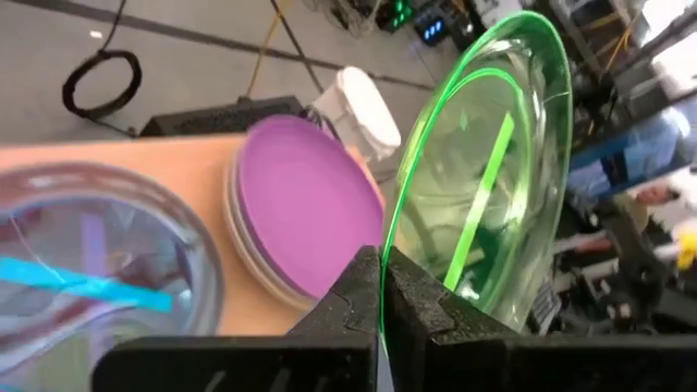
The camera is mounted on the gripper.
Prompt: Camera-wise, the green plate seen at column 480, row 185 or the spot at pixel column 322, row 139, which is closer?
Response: green plate seen at column 480, row 185

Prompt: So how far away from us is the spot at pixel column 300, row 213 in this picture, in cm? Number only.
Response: 30.1

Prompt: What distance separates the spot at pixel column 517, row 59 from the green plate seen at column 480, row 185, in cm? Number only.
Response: 6.1

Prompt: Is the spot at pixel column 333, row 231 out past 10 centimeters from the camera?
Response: yes

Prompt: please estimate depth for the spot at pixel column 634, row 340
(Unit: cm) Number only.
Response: 3.5

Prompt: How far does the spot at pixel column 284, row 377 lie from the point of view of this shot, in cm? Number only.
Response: 3.6

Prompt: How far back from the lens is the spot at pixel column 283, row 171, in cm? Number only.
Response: 30.9

